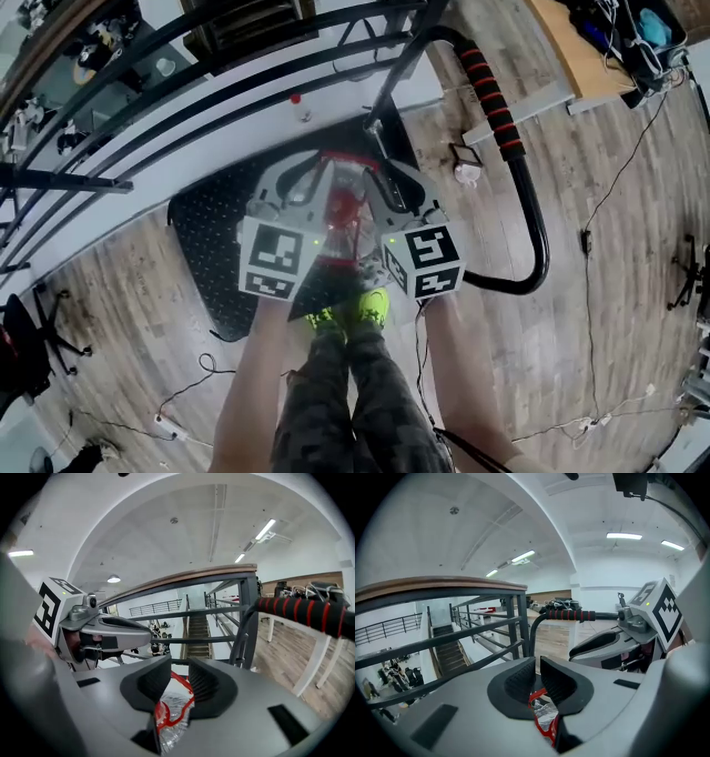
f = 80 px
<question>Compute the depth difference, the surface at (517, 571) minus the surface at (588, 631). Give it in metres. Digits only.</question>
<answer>3.07</answer>
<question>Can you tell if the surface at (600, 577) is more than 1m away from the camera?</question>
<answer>Yep</answer>
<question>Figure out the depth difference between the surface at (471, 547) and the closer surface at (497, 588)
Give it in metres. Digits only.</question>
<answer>2.09</answer>
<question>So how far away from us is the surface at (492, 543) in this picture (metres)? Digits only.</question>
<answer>2.55</answer>
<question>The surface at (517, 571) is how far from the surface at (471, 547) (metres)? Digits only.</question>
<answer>3.15</answer>
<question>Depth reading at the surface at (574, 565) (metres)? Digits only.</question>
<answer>2.66</answer>
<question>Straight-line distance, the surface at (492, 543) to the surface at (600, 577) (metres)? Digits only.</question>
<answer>4.67</answer>
